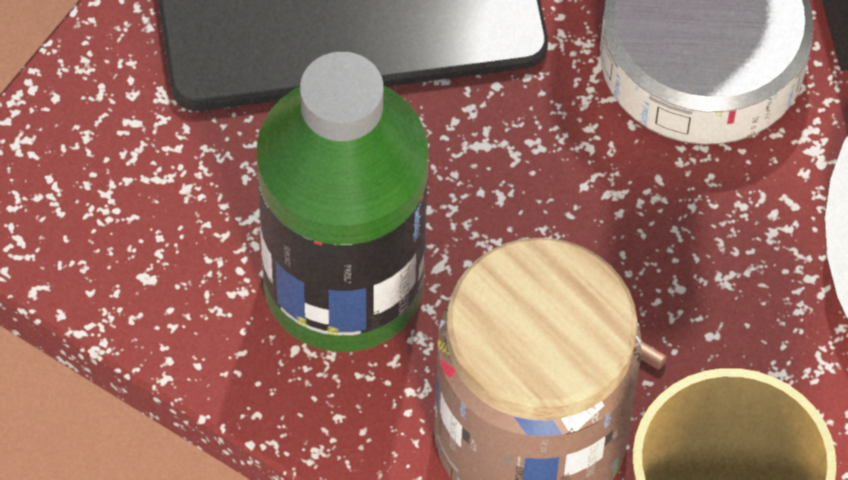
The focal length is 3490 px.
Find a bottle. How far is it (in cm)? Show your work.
Pixel: (342, 207)
Opposite edges: (259, 202), (426, 202)
Size in pixels = 426 − 259 = 167 px
Physical size ≈ 6.3 cm
Depth = focal length × physical size ÷ size in pixels = 3490 × 6.3 ÷ 167 = 131.7 cm
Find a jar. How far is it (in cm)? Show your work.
Pixel: (536, 366)
Opposite edges: (437, 356), (639, 364)
Size in pixels = √((639 − 437)² + (364 − 356)²) = 202 px
Physical size ≈ 7.4 cm
Depth = focal length × physical size ÷ size in pixels = 3490 × 7.4 ÷ 202 = 127.9 cm
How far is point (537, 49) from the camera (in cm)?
143.7
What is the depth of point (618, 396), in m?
1.280
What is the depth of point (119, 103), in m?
1.431
